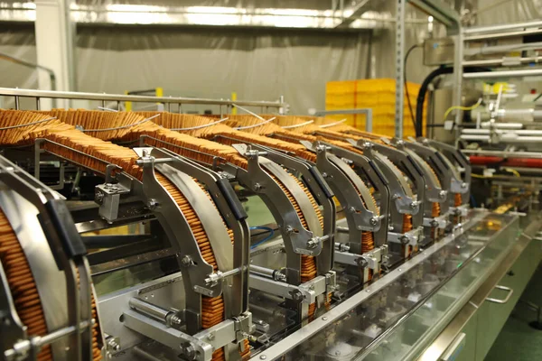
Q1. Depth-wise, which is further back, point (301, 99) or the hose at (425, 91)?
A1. point (301, 99)

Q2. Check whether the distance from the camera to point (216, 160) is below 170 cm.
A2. no

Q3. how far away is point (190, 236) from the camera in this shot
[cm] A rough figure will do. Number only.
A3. 237

